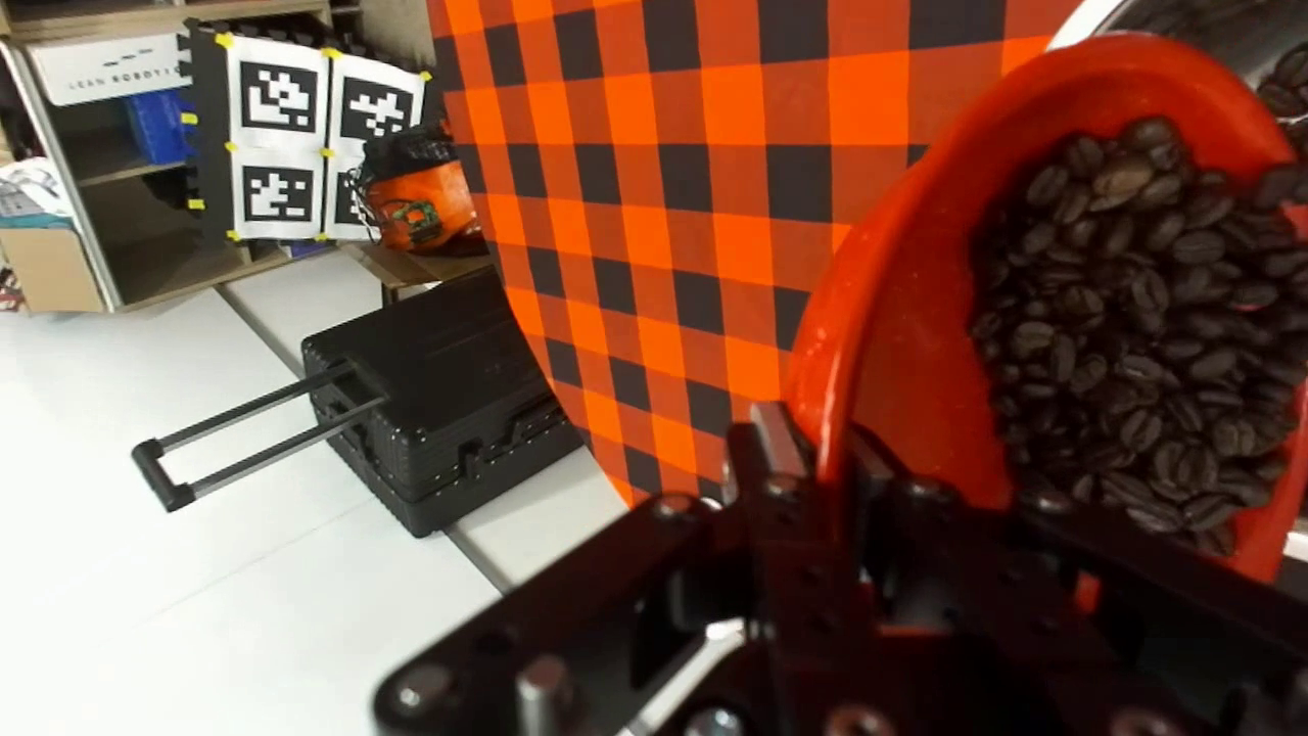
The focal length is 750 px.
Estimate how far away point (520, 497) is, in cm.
173.7
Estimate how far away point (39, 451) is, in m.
1.665
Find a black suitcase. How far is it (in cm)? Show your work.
Location: (442, 420)
Edge pixels: (303, 342), (387, 507)
Size in the image = √((387 - 303)² + (507 - 342)²) = 185 px
Real size ≈ 38.8 cm
Distance from the camera = focal length · real size / size in the image = 750 · 38.8 / 185 = 157.3 cm
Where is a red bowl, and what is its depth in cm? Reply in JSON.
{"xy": [915, 397], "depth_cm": 20.4}
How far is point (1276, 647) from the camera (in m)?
0.092
